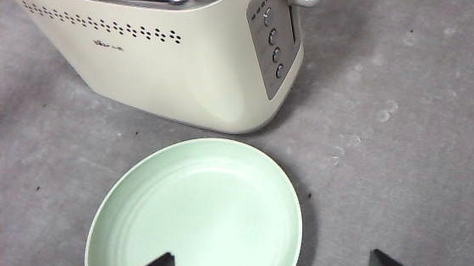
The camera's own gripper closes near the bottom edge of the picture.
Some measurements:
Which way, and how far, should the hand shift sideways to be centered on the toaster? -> left 2.5 inches
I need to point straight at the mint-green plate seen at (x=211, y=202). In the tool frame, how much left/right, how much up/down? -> left 2.4 inches and down 3.7 inches
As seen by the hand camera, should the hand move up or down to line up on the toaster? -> up
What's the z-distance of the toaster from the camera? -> around 11.5 inches
